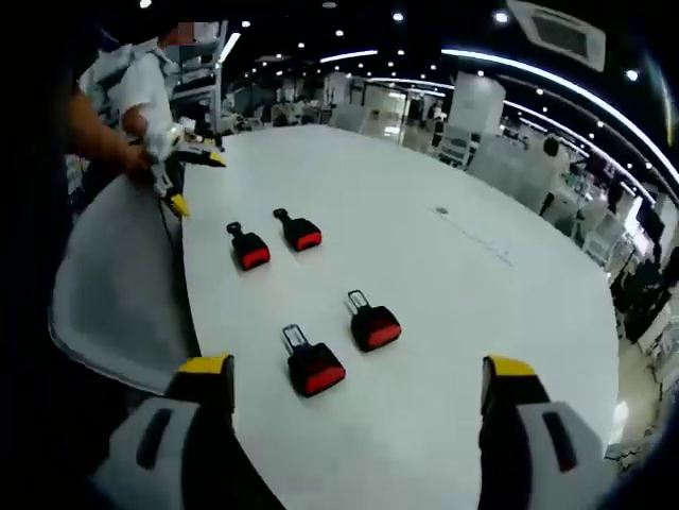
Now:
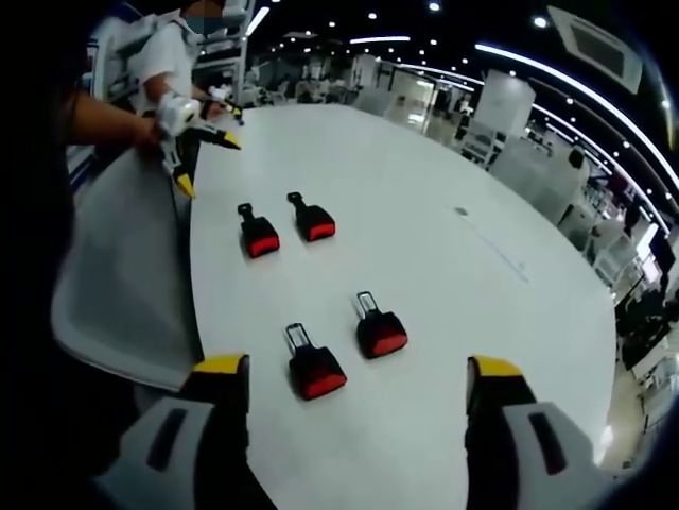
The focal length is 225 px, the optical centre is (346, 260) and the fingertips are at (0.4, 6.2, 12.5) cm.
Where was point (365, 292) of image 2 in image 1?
[356, 291]
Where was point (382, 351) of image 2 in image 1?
[377, 342]
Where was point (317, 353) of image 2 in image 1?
[314, 349]
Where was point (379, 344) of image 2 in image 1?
[373, 337]
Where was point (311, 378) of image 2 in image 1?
[310, 374]
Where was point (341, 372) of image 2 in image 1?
[339, 366]
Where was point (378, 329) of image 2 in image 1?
[371, 323]
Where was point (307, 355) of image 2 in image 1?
[304, 353]
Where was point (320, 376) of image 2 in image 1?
[319, 371]
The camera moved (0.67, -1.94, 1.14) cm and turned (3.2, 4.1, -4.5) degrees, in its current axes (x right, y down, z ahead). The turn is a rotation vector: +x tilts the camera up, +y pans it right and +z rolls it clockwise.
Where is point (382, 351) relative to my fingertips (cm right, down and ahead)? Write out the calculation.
Match in image 1: (377, 342)
Lens distortion: too large to triangulate
Depth ≈ 23.7 cm
Right of the camera ≈ 4.1 cm
Down from the camera ≈ 10.2 cm
From the fingertips = (right, down, depth) − fingertips = (4.1, 10.2, 23.7) − (0.4, 6.2, 12.5) = (3.7, 4.0, 11.2) cm
Is that point where the fingertips would close? no
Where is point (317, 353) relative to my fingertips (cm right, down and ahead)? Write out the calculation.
Match in image 1: (314, 349)
Lens distortion: too large to triangulate
Depth ≈ 22.3 cm
Right of the camera ≈ -3.0 cm
Down from the camera ≈ 9.8 cm
From the fingertips = (right, down, depth) − fingertips = (-3.0, 9.8, 22.3) − (0.4, 6.2, 12.5) = (-3.4, 3.6, 9.8) cm
Is that point where the fingertips would close? no
